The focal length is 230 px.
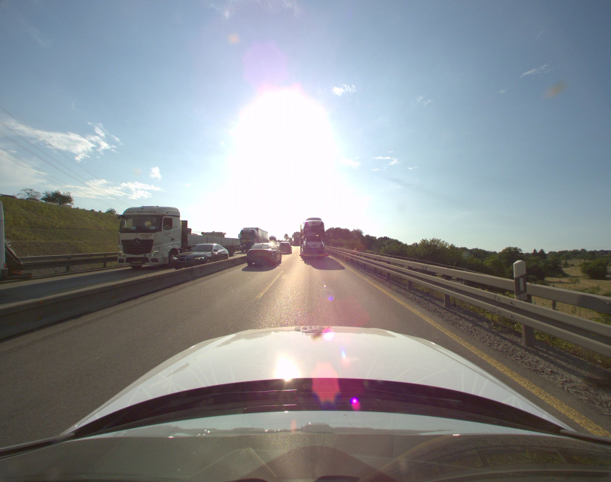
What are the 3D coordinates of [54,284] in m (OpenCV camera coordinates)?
(-9.32, 1.63, 8.36)

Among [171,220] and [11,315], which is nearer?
[11,315]

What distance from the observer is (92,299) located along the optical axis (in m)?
5.14

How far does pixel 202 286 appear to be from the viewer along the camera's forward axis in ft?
25.9

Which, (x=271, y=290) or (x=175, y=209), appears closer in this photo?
(x=271, y=290)

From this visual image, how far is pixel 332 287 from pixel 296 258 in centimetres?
1333

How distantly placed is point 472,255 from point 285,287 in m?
63.1

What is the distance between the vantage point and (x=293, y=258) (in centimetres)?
2157

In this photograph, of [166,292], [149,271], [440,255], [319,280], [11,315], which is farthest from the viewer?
[440,255]

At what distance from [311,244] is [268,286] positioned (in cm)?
1184

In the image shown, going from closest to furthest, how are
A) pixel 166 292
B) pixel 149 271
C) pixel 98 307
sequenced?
pixel 98 307 → pixel 166 292 → pixel 149 271

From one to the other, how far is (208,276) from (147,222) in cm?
800

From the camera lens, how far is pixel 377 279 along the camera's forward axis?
9066mm

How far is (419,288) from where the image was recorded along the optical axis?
814 centimetres

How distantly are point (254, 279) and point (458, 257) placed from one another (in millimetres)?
56192

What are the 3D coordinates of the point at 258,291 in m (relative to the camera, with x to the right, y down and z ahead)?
(-1.59, 1.57, 7.01)

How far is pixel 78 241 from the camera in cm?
7661

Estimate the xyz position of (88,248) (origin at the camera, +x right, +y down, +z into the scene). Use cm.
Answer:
(-7087, 272, 7338)

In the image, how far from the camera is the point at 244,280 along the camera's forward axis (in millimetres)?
9089

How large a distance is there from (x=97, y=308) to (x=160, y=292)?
1791 mm

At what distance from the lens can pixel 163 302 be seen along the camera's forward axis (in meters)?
5.82

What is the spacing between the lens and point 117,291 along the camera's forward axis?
19.1 ft

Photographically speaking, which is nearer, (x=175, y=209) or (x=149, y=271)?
(x=149, y=271)
